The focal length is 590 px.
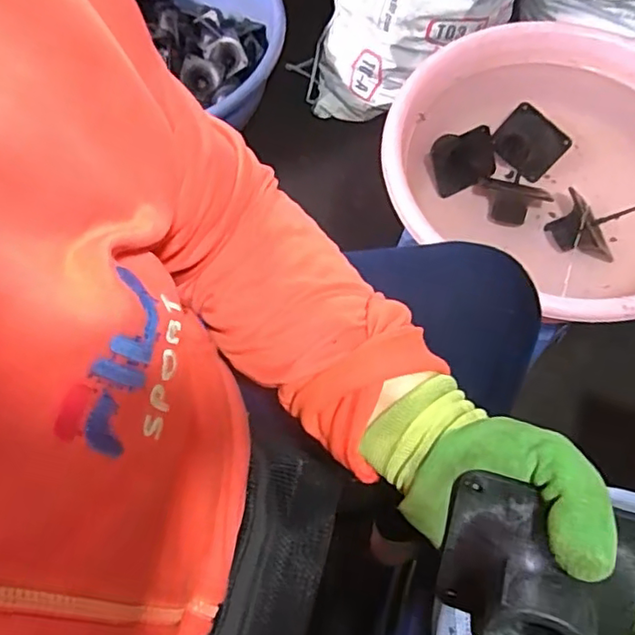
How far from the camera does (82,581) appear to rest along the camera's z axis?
0.21 m

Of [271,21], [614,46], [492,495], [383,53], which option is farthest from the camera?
[271,21]

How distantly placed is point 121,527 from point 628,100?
83.2 cm

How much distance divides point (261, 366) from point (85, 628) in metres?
0.18

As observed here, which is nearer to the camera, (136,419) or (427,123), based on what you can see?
(136,419)

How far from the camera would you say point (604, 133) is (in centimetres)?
79.2

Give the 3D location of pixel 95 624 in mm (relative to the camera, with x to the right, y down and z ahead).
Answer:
(-81, 113, 214)

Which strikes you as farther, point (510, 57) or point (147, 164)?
point (510, 57)

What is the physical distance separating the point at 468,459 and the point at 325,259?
0.14 meters

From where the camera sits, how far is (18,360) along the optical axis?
18.5cm

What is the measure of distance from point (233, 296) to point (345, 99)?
119.7 centimetres

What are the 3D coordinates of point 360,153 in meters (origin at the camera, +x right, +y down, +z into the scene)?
(0.107, -0.407, 1.477)

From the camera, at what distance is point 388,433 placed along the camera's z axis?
310 millimetres

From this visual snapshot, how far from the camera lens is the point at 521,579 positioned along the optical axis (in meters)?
0.25

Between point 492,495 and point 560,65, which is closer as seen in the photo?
point 492,495

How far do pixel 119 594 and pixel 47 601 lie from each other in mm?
34

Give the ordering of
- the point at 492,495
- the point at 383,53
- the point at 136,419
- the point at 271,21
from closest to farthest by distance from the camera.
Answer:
the point at 136,419 → the point at 492,495 → the point at 383,53 → the point at 271,21

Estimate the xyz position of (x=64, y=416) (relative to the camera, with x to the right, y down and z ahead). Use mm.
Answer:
(-85, 34, 199)

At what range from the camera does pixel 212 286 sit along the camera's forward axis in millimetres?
353

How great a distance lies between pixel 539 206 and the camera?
774 mm

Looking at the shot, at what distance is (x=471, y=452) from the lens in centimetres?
27.5

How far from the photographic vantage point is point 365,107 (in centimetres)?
142.4

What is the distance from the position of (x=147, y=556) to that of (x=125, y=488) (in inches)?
1.57
